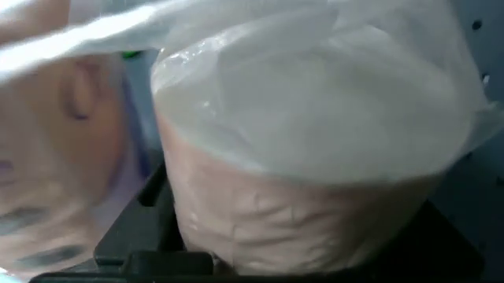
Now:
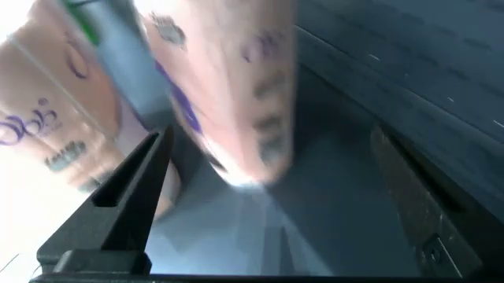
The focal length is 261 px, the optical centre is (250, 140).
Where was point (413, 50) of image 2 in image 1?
out of view
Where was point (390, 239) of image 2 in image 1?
out of view
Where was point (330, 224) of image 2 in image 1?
out of view
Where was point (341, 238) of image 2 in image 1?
out of view
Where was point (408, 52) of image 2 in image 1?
out of view
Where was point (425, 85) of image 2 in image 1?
out of view
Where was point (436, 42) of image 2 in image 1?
out of view
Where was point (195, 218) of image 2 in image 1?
out of view
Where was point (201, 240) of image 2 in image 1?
out of view
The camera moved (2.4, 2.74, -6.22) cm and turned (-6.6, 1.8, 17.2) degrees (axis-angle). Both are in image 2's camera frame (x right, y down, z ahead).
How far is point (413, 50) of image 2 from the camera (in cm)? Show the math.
Same point in image 1: out of view, so can't triangulate
Depth by eye ≈ 22.4 cm
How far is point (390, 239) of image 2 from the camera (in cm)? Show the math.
Same point in image 1: out of view, so can't triangulate
Depth by eye ≈ 21.7 cm
